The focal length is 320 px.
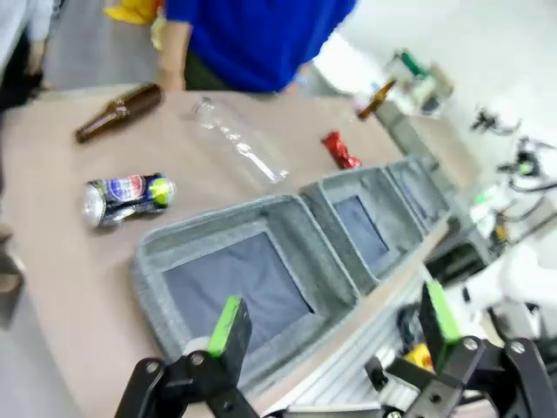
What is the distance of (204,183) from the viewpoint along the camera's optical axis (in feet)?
1.778

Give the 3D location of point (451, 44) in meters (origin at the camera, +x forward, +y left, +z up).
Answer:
(2.881, -1.980, 1.937)

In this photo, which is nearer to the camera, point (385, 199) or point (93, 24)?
point (385, 199)

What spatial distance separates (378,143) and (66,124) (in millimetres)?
948

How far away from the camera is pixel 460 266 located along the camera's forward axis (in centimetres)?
221.7

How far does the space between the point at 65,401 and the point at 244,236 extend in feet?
1.206

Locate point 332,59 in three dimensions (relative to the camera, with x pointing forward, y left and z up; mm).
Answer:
(1324, -245, 709)

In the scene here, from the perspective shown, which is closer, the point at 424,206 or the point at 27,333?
the point at 27,333

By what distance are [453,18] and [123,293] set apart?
3.984m

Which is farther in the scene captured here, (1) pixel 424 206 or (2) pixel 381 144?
(2) pixel 381 144

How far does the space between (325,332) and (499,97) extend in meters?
3.594

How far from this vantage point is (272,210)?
0.536 m

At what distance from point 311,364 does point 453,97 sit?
363.5 centimetres

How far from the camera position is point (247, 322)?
0.139m

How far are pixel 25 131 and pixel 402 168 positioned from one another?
1039 millimetres

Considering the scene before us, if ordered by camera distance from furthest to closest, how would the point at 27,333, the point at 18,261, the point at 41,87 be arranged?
the point at 41,87
the point at 18,261
the point at 27,333

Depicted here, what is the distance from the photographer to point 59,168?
0.395m

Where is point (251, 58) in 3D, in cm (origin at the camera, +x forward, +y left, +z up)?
(69.3, 6.4, 37.0)

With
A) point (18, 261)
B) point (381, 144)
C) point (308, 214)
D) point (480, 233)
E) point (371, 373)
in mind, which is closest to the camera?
point (18, 261)

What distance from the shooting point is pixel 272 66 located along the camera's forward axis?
717mm

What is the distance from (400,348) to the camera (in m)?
0.804

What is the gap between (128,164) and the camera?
472mm

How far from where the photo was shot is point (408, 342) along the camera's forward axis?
816 mm
